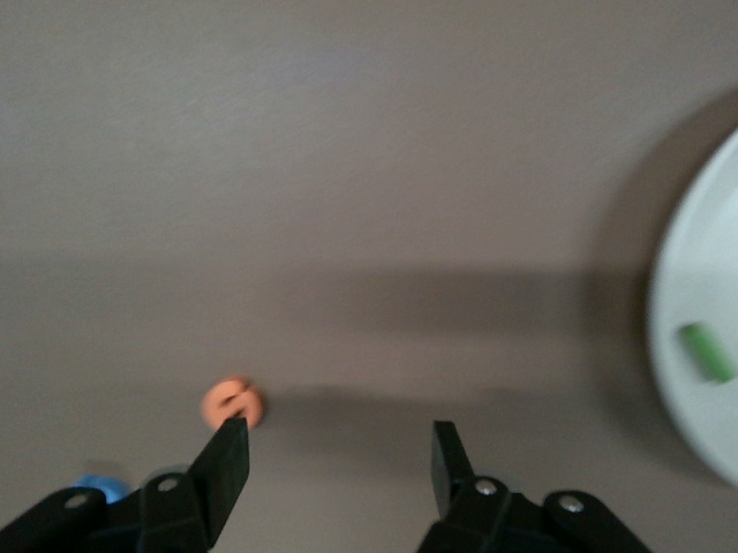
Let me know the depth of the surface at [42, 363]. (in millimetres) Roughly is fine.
215 mm
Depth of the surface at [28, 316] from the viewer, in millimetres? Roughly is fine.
211 mm
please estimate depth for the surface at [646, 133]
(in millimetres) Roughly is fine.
192 mm
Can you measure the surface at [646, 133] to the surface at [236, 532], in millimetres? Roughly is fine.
274 mm
